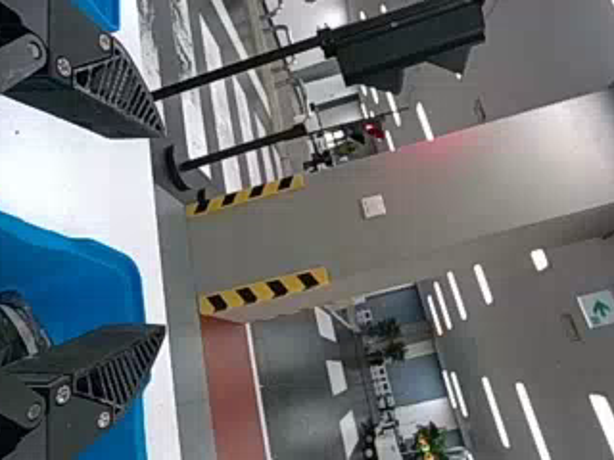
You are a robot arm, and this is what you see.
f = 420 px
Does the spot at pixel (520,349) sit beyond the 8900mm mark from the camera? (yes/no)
no

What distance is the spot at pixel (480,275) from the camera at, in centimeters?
613.5cm

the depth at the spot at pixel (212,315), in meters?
2.746m

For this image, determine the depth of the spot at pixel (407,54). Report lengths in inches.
78.3in

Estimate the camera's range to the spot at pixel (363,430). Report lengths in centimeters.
867.4cm

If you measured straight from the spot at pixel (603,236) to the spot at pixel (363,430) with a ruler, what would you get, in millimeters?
7218mm

